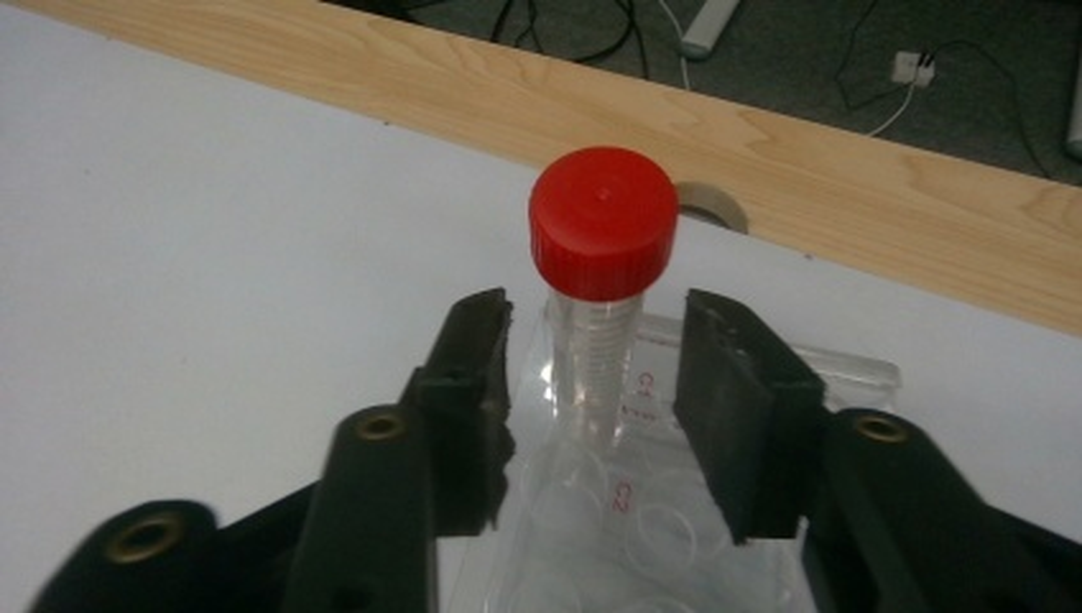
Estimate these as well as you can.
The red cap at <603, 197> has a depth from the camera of 7.5 centimetres.
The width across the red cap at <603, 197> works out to 1.9 centimetres.
